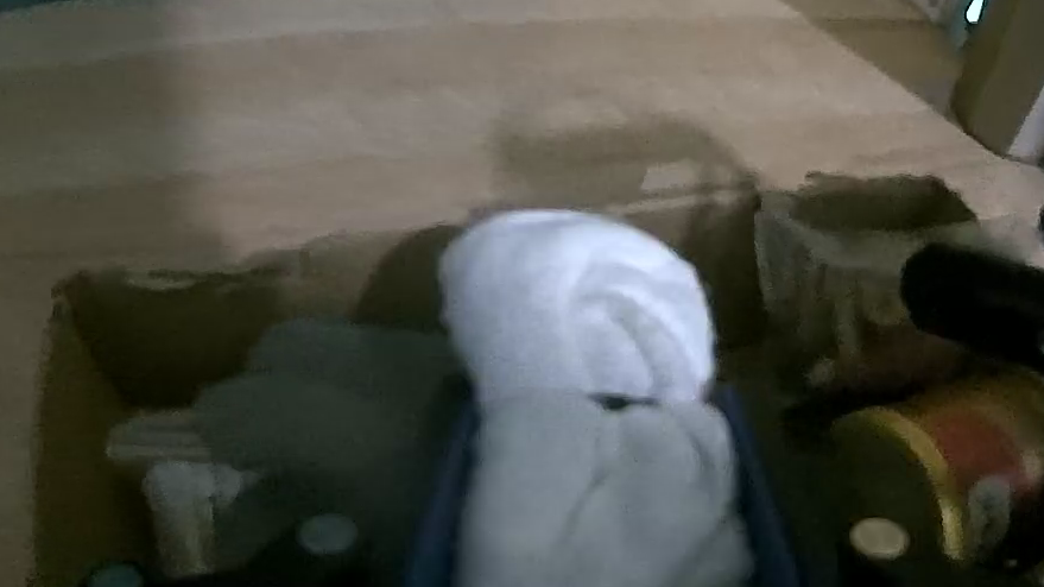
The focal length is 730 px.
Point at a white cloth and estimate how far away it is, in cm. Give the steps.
Pixel: (552, 301)
Edges: (443, 311), (705, 302)
Apparent size = sqrt((705 - 443)**2 + (311 - 302)**2) = 262 px
True size ~ 4.6 cm
Distance from the camera = focal length * true size / apparent size = 730 * 4.6 / 262 = 12.8 cm
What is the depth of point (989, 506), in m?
0.150
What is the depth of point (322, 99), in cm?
30.8
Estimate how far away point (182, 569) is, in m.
0.123
